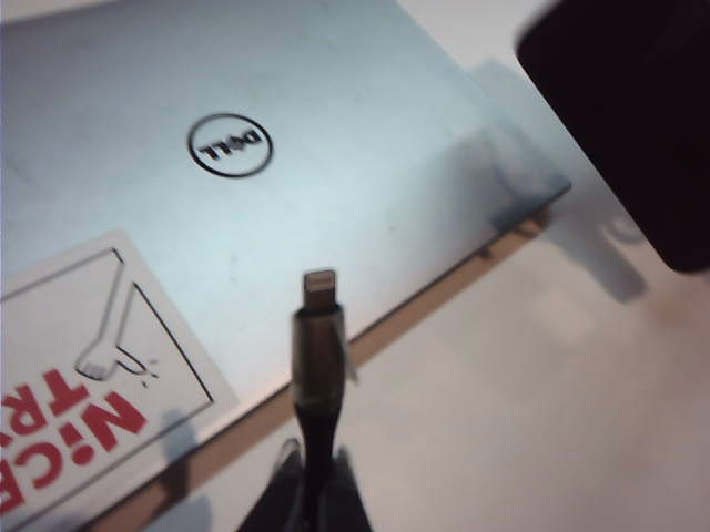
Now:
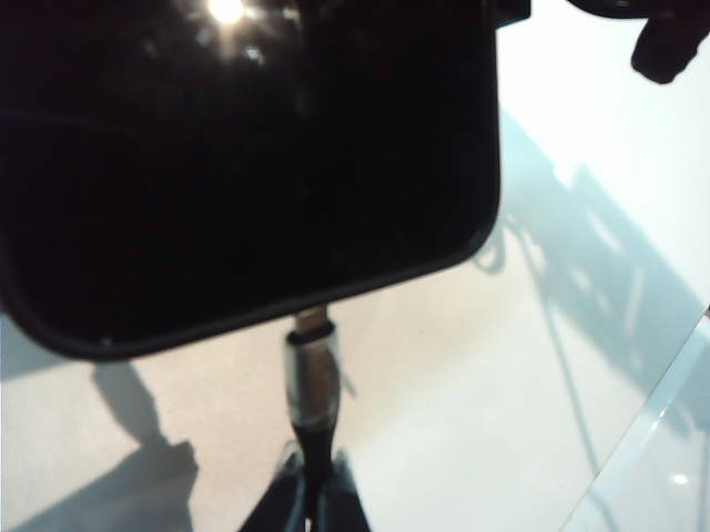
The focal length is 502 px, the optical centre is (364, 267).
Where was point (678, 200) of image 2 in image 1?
out of view
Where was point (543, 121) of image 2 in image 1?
hidden
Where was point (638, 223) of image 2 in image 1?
out of view
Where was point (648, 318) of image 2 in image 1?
out of view
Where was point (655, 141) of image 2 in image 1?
out of view
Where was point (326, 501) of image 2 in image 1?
on the gripper
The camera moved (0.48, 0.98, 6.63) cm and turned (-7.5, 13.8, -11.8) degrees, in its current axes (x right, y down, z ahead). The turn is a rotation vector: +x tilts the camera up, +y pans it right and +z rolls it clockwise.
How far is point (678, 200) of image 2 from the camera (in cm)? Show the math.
In image 1: out of view, so can't triangulate
Estimated depth: about 37.3 cm
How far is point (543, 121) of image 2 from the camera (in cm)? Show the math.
In image 1: hidden, so can't triangulate
Estimated depth: about 30.5 cm
